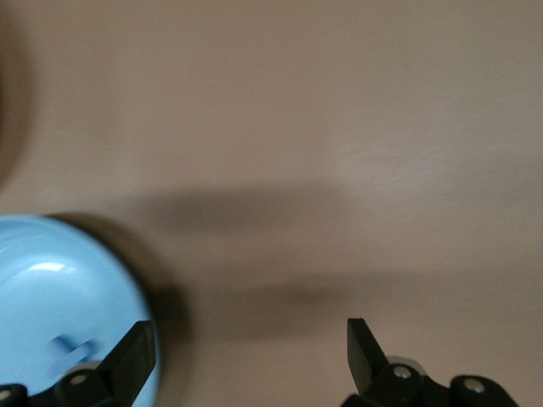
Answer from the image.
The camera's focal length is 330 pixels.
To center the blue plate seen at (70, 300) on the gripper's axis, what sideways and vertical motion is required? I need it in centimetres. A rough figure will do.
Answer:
left 14cm, down 2cm
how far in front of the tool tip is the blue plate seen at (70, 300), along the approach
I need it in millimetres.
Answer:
77mm
